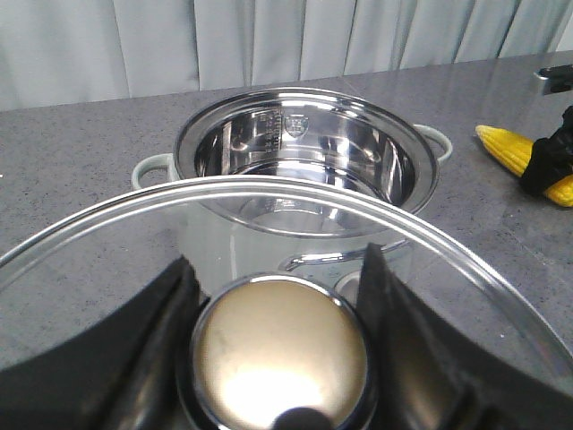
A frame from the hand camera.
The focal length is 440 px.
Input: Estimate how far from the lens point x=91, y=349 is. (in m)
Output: 0.075 m.
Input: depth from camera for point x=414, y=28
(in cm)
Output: 84.9 cm.
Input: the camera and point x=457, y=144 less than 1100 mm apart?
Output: Yes.
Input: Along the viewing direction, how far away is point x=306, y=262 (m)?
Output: 0.292 m.
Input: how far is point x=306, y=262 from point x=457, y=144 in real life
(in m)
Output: 0.477 m.
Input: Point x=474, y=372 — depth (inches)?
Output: 2.8 in.
